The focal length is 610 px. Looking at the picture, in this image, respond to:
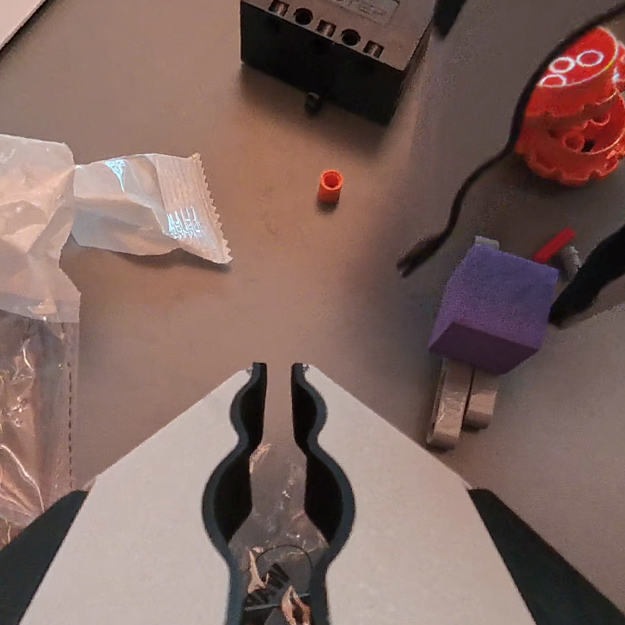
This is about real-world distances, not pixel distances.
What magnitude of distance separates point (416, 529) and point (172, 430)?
4.7 cm

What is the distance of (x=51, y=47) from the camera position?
23.0 cm

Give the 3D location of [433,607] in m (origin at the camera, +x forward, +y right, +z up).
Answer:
(0.070, 0.015, -0.037)

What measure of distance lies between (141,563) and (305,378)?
2.25 inches

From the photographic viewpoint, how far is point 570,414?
19.7 cm

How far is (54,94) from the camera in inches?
8.80

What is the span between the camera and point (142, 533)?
0.081m

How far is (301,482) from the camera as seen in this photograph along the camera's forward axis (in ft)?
0.588

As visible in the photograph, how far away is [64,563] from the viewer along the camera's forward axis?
7.5 cm

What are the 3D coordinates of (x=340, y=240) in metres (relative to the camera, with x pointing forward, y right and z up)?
(0.213, 0.009, 0.021)

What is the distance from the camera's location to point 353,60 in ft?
0.699

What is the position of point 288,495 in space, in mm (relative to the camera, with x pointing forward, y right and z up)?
(176, -7, -56)

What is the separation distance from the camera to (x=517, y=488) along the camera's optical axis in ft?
0.610

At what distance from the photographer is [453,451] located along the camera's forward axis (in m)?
0.189
